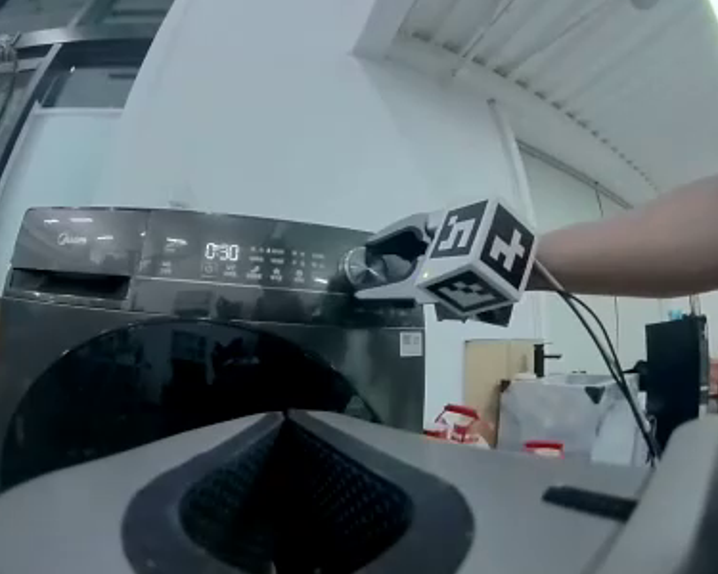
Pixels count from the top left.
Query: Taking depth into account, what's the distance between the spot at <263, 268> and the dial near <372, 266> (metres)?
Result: Measured in 3D, the distance from the spot at <263, 268> to the dial near <372, 266> is 0.143 metres.
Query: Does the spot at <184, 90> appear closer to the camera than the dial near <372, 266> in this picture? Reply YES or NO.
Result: NO
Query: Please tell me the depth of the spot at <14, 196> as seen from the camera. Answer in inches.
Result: The z-distance from the camera to the spot at <14, 196> is 32.2 inches.
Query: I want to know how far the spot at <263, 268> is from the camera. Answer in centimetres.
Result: Seen from the camera, the spot at <263, 268> lies at a depth of 32.4 centimetres.
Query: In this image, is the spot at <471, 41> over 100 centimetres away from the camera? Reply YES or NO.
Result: YES
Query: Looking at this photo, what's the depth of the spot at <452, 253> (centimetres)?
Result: Measured from the camera, the spot at <452, 253> is 23.7 centimetres away.
